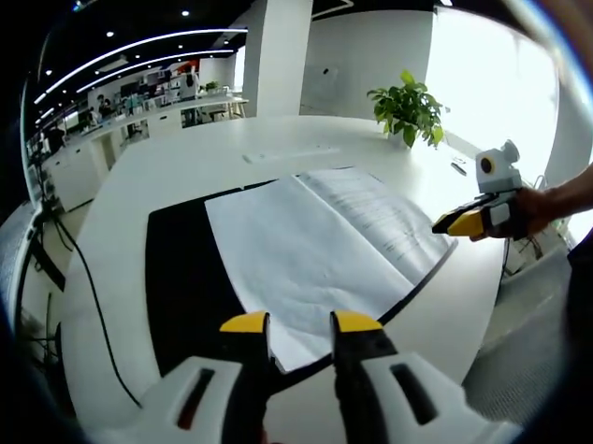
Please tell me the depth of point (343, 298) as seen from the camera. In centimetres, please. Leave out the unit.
19.9
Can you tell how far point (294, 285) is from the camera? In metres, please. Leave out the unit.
0.209
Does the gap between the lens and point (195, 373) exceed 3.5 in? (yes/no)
no
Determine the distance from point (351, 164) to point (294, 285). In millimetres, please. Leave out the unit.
399
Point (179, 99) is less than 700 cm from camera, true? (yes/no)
yes
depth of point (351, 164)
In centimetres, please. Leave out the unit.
50.3
